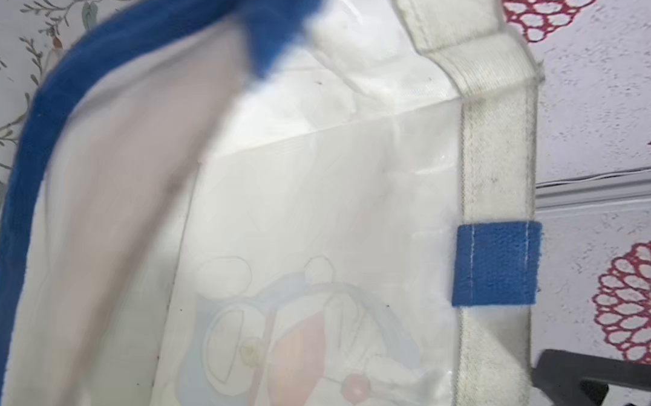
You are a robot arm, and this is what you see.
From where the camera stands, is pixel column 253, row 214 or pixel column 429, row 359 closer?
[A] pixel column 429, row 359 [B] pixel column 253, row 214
[A] pixel column 429, row 359

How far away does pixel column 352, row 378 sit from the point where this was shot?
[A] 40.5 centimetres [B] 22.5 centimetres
[B] 22.5 centimetres

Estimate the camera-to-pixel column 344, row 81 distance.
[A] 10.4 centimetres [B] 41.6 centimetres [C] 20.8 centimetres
[C] 20.8 centimetres

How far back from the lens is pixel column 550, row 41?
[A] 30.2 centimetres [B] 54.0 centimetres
[B] 54.0 centimetres

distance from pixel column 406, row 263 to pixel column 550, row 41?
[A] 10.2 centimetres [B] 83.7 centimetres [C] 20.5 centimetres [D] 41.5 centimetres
[D] 41.5 centimetres

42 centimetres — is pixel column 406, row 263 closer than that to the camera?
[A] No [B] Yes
[B] Yes

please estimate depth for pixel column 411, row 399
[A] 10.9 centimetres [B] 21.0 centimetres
[B] 21.0 centimetres

